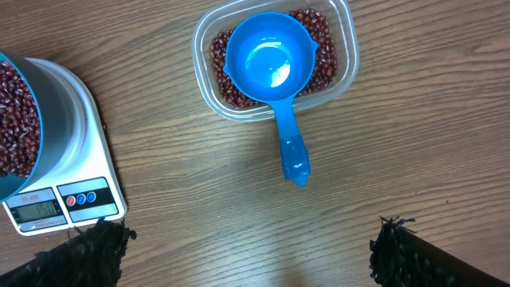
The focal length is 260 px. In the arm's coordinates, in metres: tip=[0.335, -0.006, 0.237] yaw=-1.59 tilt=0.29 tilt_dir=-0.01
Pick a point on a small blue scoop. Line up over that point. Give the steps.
Small blue scoop: pixel (269, 60)
Where the gripper would land: (254, 143)
Gap right in the image ≈ 0.017 m
Gap up in the image ≈ 0.099 m
Image right, in the arm's axes = (cos(yaw), sin(yaw)) = (cos(-1.59), sin(-1.59)) = (-0.019, -1.000)
Image up, in the arm's axes = (-sin(yaw), cos(yaw)) = (1.000, -0.019)
Move = gap right × image right + gap up × image up = 0.017 × (-0.019, -1.000) + 0.099 × (1.000, -0.019) = (0.099, -0.019) m
Target = tip + move = (0.335, -0.006) + (0.099, -0.019) = (0.434, -0.025) m
Distance to move = √(0.099² + (-0.019)²) = 0.101 m
Already lined up (within 0.02 m)? 0.101 ≥ 0.02, so no
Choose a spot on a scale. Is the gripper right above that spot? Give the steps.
Scale: pixel (75, 196)
Where the gripper would land: (254, 143)
Gap right in the image ≈ -0.234 m
Gap up in the image ≈ -0.070 m
Image right, in the arm's axes = (cos(yaw), sin(yaw)) = (cos(-1.59), sin(-1.59)) = (-0.019, -1.000)
Image up, in the arm's axes = (-sin(yaw), cos(yaw)) = (1.000, -0.019)
Move = gap right × image right + gap up × image up = -0.234 × (-0.019, -1.000) + (-0.070) × (1.000, -0.019) = (-0.066, 0.235) m
Target = tip + move = (0.335, -0.006) + (-0.066, 0.235) = (0.269, 0.229) m
Distance to move = √((-0.066)² + 0.235²) = 0.244 m
Lined up (within 0.02 m)? 0.244 ≥ 0.02, so no
